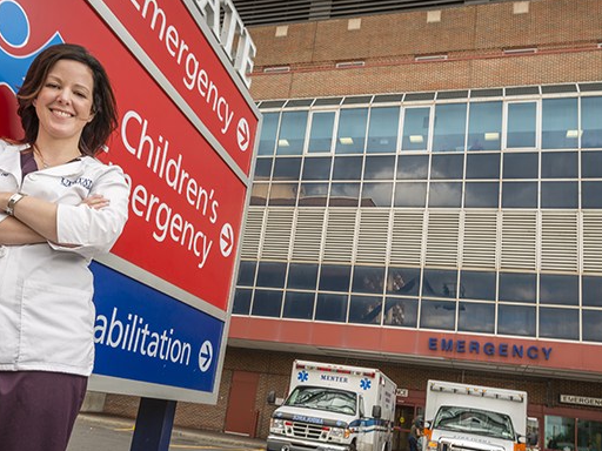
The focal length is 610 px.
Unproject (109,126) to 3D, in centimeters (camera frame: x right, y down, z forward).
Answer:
(-63, -33, 200)

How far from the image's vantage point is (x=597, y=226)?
71.8 feet

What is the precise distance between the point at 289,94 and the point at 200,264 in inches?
1089

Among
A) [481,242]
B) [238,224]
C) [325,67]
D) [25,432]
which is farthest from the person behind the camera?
[325,67]

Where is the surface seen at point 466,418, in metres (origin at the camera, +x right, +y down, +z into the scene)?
(4.09, 4.79, 15.02)

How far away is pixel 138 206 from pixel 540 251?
22.0 metres

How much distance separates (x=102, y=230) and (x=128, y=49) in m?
0.99

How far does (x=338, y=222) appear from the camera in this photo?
25.3 meters

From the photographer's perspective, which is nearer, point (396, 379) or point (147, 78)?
point (147, 78)

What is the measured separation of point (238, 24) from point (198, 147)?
3.38 ft

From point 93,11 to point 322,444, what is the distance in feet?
46.3

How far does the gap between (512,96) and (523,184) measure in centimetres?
400

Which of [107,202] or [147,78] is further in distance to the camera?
[147,78]

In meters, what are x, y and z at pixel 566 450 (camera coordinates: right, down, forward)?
(9.54, 8.09, 21.80)

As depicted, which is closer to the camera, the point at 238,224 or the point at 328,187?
the point at 238,224

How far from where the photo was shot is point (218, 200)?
3.28 m

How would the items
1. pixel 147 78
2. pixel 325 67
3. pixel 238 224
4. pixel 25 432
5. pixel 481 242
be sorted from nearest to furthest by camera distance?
pixel 25 432, pixel 147 78, pixel 238 224, pixel 481 242, pixel 325 67

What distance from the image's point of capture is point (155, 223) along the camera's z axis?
8.59 ft

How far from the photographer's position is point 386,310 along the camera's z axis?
23432mm

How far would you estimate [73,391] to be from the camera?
1639mm

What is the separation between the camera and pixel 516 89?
25.0 m

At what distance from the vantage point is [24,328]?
1536mm

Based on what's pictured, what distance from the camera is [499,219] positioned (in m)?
23.2
